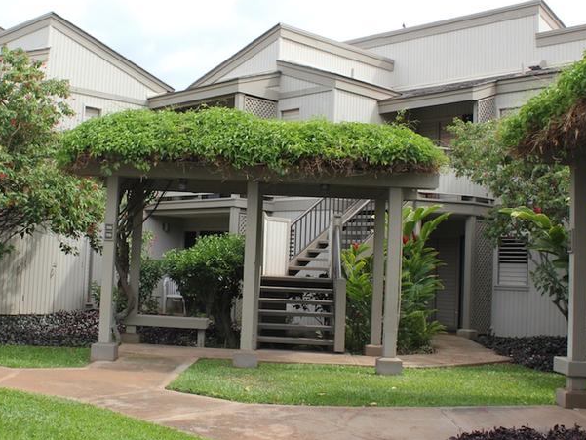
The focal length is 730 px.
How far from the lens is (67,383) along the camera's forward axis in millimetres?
8529

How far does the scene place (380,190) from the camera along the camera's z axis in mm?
11795

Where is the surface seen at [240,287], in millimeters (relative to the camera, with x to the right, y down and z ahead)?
(-1007, 1273, 13789)

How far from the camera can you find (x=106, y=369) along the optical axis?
32.2 feet

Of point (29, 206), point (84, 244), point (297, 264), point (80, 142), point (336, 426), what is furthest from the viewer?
point (84, 244)

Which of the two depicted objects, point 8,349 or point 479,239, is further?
point 479,239

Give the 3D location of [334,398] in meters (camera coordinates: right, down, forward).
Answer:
(0.46, 1.99, 8.28)

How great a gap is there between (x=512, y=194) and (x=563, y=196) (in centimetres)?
98

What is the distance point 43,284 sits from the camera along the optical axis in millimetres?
17565

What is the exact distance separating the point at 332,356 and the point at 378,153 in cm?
364

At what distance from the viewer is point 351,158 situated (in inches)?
392

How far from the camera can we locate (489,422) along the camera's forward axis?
7454mm

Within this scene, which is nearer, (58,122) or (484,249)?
(58,122)

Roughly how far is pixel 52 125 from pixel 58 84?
0.81 m

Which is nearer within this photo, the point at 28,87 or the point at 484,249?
the point at 28,87

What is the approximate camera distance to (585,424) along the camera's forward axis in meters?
7.52

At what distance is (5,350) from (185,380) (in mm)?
4132

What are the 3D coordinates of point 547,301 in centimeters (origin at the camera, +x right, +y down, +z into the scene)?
(527, 170, 1583)

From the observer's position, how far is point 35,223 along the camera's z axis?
13.6 meters

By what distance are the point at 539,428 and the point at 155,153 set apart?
5.81 metres

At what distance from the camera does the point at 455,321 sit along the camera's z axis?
59.4 feet

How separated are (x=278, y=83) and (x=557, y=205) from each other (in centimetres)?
798

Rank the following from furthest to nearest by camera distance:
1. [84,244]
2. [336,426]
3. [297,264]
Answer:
[84,244], [297,264], [336,426]
